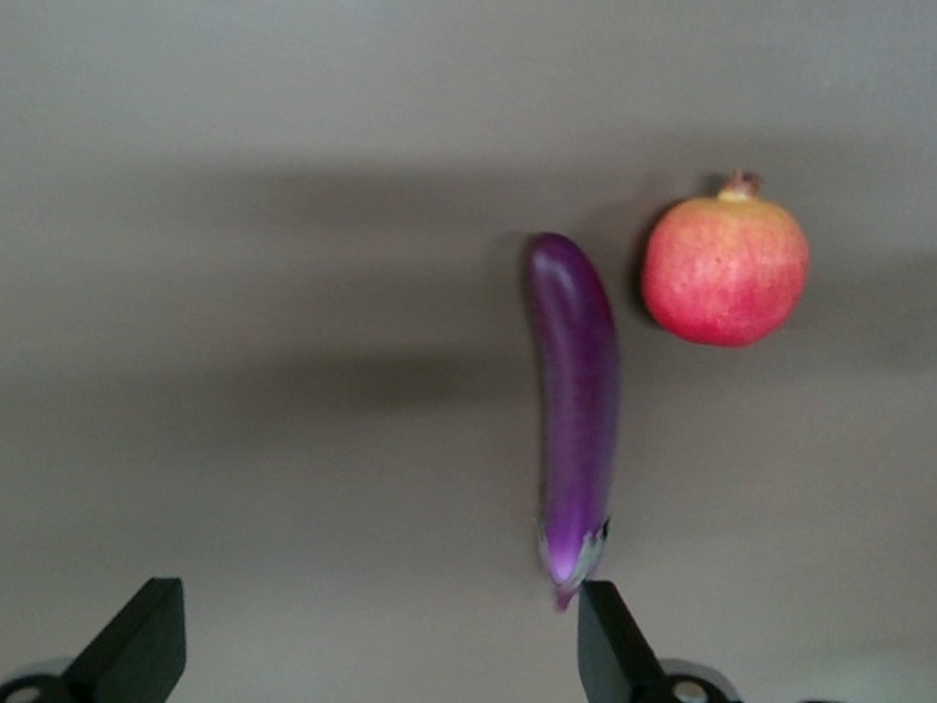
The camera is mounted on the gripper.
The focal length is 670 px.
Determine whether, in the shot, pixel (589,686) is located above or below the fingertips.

Below

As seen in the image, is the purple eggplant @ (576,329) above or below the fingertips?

Above

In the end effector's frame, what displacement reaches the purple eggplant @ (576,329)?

Right: 3.4 in, up: 2.1 in and forward: 7.3 in

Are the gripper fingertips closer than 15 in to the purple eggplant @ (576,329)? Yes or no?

Yes

